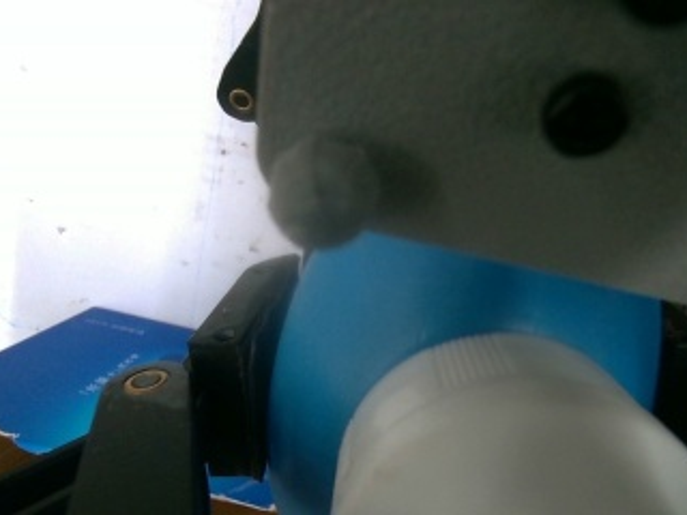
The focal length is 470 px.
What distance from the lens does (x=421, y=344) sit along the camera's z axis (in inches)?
2.59

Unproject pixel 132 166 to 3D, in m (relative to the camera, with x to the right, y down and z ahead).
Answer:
(-0.160, -0.070, 0.370)

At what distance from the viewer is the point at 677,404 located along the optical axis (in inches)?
2.83

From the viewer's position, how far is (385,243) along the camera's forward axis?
7.1 cm

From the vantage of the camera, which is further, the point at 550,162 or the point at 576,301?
the point at 576,301

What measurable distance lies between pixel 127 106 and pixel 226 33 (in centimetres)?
9.3

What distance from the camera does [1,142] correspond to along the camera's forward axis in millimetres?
379

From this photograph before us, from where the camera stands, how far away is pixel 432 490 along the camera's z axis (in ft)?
0.150

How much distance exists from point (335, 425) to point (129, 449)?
0.092 ft

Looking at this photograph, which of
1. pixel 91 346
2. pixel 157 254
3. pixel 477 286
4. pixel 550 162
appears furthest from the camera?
pixel 157 254

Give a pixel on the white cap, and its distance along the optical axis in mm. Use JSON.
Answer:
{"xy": [507, 428], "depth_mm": 48}

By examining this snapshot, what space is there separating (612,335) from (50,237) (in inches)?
16.81

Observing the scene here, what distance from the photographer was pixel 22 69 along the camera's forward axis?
0.363 metres

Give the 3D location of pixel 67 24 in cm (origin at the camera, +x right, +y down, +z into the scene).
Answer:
(-19.7, -16.7, 35.0)

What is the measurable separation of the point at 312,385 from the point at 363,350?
11mm

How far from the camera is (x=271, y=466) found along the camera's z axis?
8.4 centimetres

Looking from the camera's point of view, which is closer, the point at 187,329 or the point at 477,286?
the point at 477,286

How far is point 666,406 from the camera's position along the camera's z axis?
0.238ft
